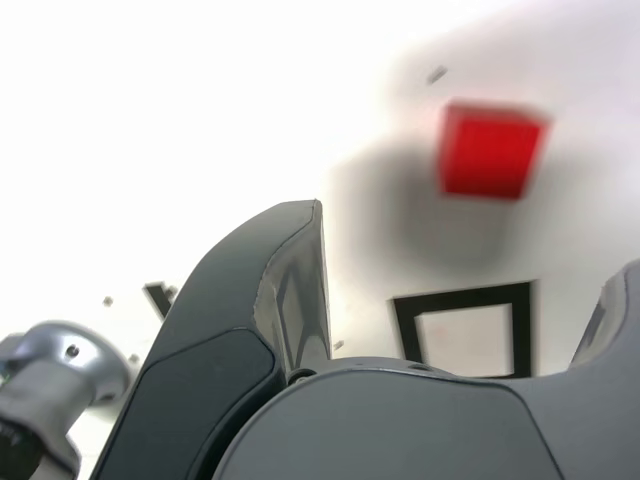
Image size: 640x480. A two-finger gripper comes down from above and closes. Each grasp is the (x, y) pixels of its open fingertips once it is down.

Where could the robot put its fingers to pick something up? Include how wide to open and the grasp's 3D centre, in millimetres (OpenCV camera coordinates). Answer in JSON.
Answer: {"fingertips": [[412, 143], [548, 135]], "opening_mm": 69, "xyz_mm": [86, -54, 208]}

